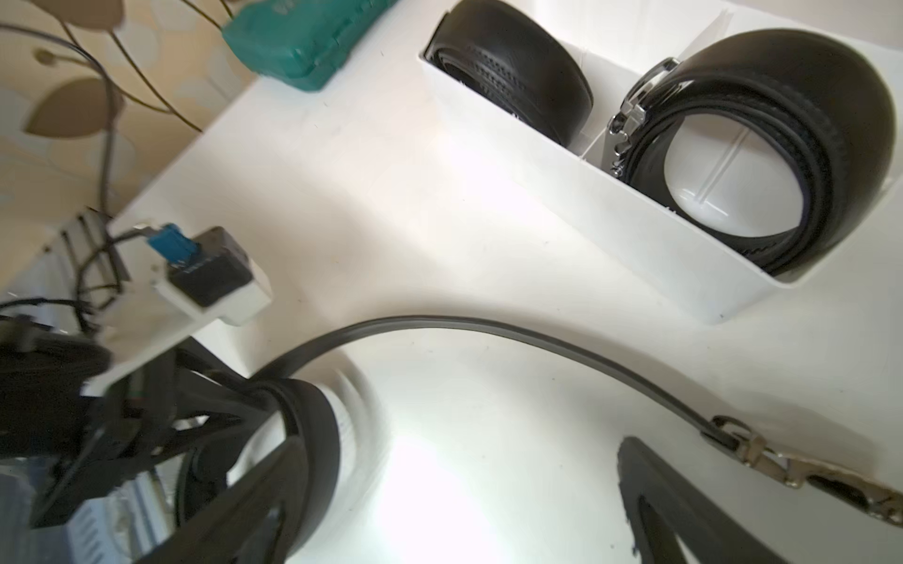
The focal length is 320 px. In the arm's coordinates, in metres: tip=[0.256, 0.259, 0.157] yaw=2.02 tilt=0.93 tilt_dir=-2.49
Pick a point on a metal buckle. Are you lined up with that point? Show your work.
Metal buckle: at (782, 471)
Spot straight below the gripper: (508, 447)
Gap right in the image ≈ 0.154 m
Gap up in the image ≈ -0.009 m
Image right, in the arm's axes = (cos(yaw), sin(yaw)) = (cos(2.02), sin(2.02)) = (-0.434, 0.901)
Image up, in the arm's axes = (-sin(yaw), cos(yaw)) = (-0.901, -0.434)
Move = gap right × image right + gap up × image up = 0.154 × (-0.434, 0.901) + (-0.009) × (-0.901, -0.434) = (-0.059, 0.143) m
Target = tip + move = (0.256, 0.259) + (-0.059, 0.143) = (0.197, 0.402) m
Length of the move = √((-0.059)² + 0.143²) = 0.155 m
Lined up (within 0.02 m)? 0.155 ≥ 0.02, so no
